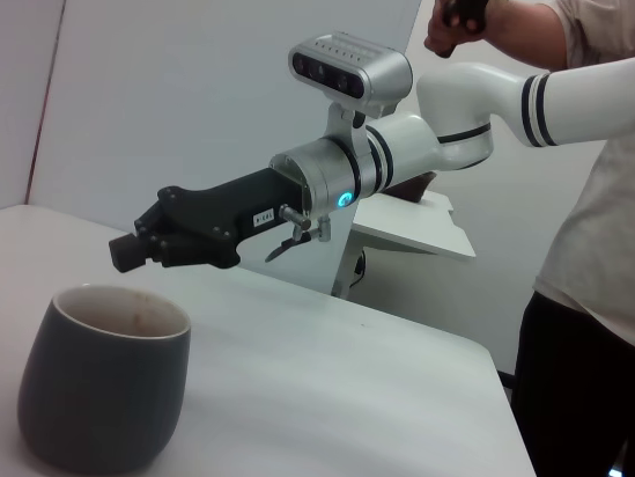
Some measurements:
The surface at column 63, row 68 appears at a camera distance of 83.0cm.
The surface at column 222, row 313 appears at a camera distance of 69.7cm.
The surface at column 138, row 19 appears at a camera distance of 81.2cm.
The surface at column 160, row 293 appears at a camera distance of 70.2cm.
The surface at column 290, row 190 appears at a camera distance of 51.8cm.
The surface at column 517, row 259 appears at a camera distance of 251.8cm.
